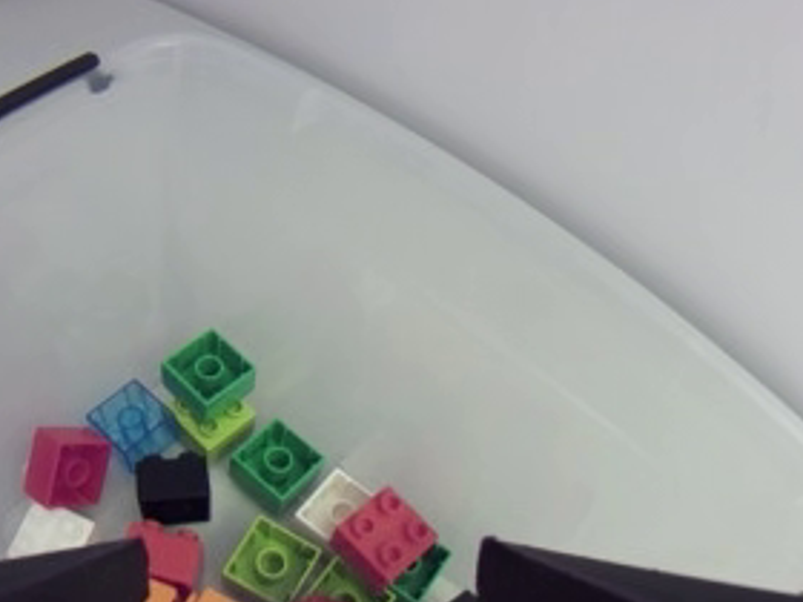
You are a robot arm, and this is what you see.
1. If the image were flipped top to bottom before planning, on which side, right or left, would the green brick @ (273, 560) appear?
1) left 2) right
1
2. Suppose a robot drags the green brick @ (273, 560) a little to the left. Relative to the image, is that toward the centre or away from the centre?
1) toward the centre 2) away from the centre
2
